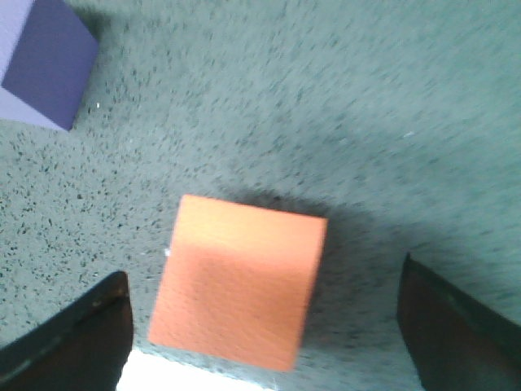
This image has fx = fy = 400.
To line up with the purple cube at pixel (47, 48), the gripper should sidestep left.
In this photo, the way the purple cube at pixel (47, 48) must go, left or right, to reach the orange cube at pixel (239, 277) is right.
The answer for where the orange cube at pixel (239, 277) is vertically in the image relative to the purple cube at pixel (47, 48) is down.
